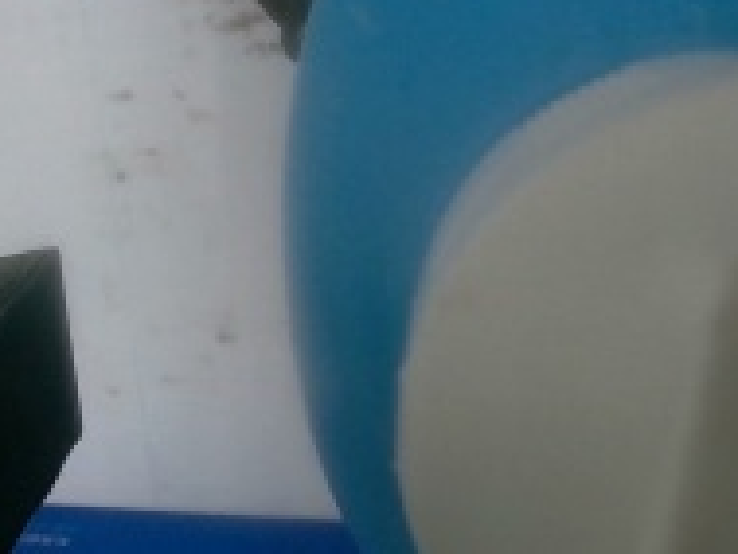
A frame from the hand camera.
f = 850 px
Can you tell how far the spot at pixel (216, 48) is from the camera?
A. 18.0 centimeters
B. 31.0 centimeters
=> B
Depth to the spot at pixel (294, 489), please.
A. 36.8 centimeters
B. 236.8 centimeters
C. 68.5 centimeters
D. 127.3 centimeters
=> A
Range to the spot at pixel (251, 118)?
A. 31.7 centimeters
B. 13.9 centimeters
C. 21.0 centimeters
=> A
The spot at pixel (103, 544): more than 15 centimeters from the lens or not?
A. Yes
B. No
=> A
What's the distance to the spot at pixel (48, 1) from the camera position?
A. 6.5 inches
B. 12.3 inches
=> B
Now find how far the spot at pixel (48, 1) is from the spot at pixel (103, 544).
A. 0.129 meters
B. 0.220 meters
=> B
